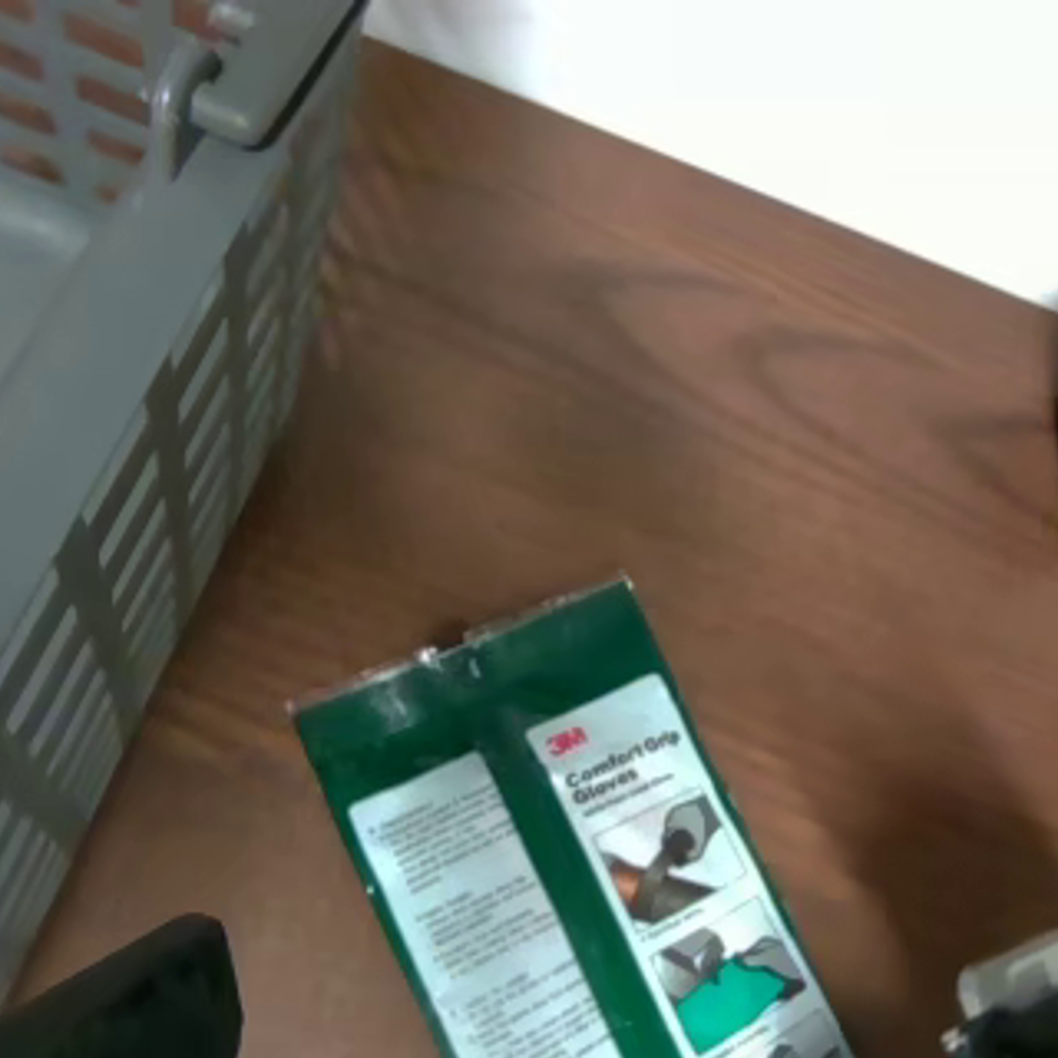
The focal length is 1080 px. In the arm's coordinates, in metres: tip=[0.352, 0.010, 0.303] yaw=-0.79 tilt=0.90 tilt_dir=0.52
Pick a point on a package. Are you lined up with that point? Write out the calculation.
Package: pixel (543, 831)
Going straight down, the gripper lands at: (392, 1034)
Offset right in the picture ≈ 0.048 m
Offset up in the picture ≈ 0.073 m
Picture right, in the arm's axes = (cos(yaw), sin(yaw)) = (cos(-0.79), sin(-0.79)) = (0.704, -0.710)
Picture up, in the arm's axes = (-sin(yaw), cos(yaw)) = (0.710, 0.704)
Move = offset right × picture right + offset up × picture up = 0.048 × (0.704, -0.710) + 0.073 × (0.710, 0.704) = (0.086, 0.017) m
Target = tip + move = (0.352, 0.010) + (0.086, 0.017) = (0.438, 0.027) m
Length of the move = √(0.086² + 0.017²) = 0.088 m
Lined up (within 0.02 m)? 0.088 ≥ 0.02, so no
